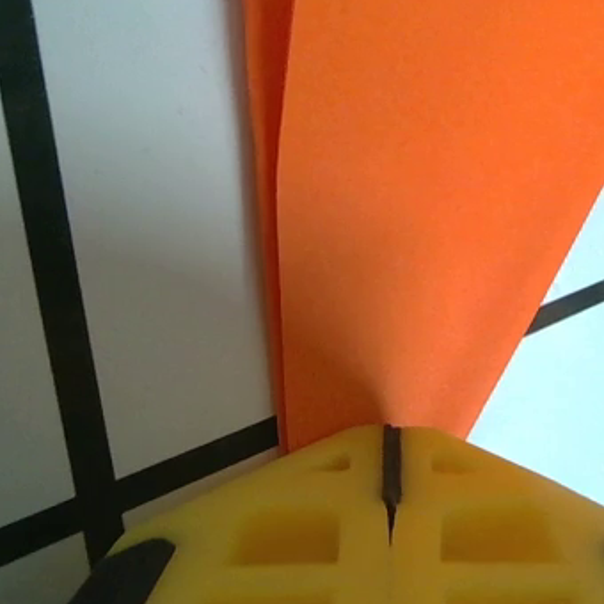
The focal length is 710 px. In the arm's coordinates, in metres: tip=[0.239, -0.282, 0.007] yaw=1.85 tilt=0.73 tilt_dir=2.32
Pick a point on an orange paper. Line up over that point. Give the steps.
Orange paper: pixel (460, 114)
Spot straight below the gripper: (380, 455)
Gap right in the image ≈ 0.012 m
Gap up in the image ≈ 0.045 m
Image right, in the arm's axes = (cos(yaw), sin(yaw)) = (cos(1.85), sin(1.85)) = (-0.276, 0.961)
Image up, in the arm's axes = (-sin(yaw), cos(yaw)) = (-0.961, -0.276)
Move = gap right × image right + gap up × image up = 0.012 × (-0.276, 0.961) + 0.045 × (-0.961, -0.276) = (-0.047, -0.001) m
New position = tip + move = (0.239, -0.282) + (-0.047, -0.001) = (0.192, -0.283) m
Length of the move = √((-0.047)² + (-0.001)²) = 0.047 m
Lined up to begin with (within 0.02 m)? 0.047 ≥ 0.02, so no
